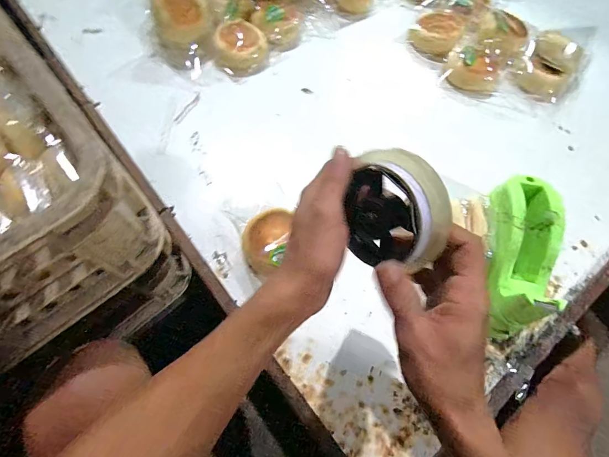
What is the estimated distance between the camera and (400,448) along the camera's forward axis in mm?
409

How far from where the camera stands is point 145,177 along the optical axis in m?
0.52

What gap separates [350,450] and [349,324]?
145mm

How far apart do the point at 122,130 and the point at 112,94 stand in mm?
90

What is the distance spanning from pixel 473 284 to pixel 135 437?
243 millimetres

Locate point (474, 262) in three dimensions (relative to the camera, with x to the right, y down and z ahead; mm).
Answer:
(115, 23, 228)

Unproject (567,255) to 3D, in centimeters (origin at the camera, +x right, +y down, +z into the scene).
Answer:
(40.1, 4.2, 51.5)

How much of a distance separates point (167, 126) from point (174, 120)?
0.049 feet

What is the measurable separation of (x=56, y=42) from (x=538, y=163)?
88.9 centimetres

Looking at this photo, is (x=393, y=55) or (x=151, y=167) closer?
(x=151, y=167)

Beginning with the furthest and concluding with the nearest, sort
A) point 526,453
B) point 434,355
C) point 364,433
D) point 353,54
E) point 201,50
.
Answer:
point 353,54 > point 201,50 > point 526,453 > point 364,433 > point 434,355

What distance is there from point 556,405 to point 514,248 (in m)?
0.26

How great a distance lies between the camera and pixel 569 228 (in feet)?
1.77

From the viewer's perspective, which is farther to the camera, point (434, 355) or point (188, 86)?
point (188, 86)

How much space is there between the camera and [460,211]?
0.44 metres

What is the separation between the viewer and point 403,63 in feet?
2.12

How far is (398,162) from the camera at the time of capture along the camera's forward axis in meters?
0.25

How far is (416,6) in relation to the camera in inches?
27.52

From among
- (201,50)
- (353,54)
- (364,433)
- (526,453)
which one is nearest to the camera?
(364,433)

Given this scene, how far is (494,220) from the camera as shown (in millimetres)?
440

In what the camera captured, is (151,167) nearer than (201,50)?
Yes

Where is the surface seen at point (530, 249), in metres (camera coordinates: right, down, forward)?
(0.299, 0.028, 0.447)

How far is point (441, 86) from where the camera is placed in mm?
629
